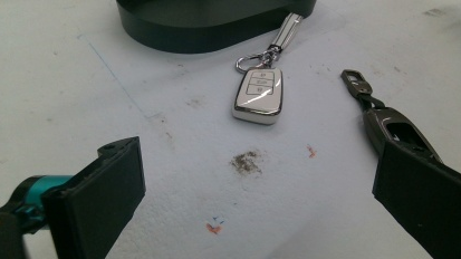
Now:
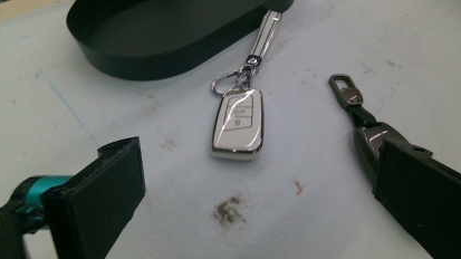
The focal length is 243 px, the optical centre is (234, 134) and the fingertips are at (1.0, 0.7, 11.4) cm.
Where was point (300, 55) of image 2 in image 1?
[316, 52]
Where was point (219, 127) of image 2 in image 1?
[242, 93]
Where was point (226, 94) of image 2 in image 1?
[249, 69]
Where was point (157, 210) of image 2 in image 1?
[179, 152]
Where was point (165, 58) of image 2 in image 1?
[199, 32]
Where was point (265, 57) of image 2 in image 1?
[285, 48]
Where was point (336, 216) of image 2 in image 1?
[345, 179]
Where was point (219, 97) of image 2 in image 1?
[242, 73]
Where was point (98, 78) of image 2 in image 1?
[134, 46]
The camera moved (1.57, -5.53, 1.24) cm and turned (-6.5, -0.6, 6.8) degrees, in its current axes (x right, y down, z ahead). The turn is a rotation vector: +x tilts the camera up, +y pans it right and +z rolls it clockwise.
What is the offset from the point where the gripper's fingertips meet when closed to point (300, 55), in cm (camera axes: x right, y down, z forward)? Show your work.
In image 1: (316, 52)
Lens distortion: small
With the camera's turn undone = (316, 52) rotated by (6.5, 0.6, -6.8) degrees = (310, 10)
Disparity in y = 10 − 55 = -45 px
Pixels from centre = 10 − 134 = -124 px
Depth = (focal length × move down − pixels from centre × move ahead) / disparity = (243 × (-5.53) − (-124) × 1.24) / (-45) = (-1343.79 − (-153.76)) / (-45) = -1190.03 / (-45) = 26.4 cm
Right of the camera = (x − centre x) × depth / focal length = (300 − 234) × 26.4 / 243 = 7.2 cm
Down from the camera = (y − centre y) × depth / focal length = (55 − 134) × 26.4 / 243 = -8.6 cm
Offset = (right, down, depth) − fingertips = (7.2, -8.6, 26.4) − (1.0, 0.7, 11.4) = (6.2, -9.3, 15.0) cm
Between the fingers? no
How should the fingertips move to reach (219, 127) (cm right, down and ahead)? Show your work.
In image 1: (242, 93)
Lens distortion: small
With the camera's turn undone = (242, 93) rotated by (6.5, 0.6, -6.8) degrees = (238, 63)
Disparity in y = 63 − 127 = -64 px
Pixels from centre = 63 − 134 = -71 px
Depth = (focal length × move down − pixels from centre × move ahead) / disparity = (243 × (-5.53) − (-71) × 1.24) / (-64) = (-1343.79 − (-88.04)) / (-64) = -1255.75 / (-64) = 19.6 cm
Right of the camera = (x − centre x) × depth / focal length = (219 − 234) × 19.6 / 243 = -1.2 cm
Down from the camera = (y − centre y) × depth / focal length = (127 − 134) × 19.6 / 243 = -0.6 cm
Offset = (right, down, depth) − fingertips = (-1.2, -0.6, 19.6) − (1.0, 0.7, 11.4) = (-2.2, -1.3, 8.2) cm
Between the fingers? no
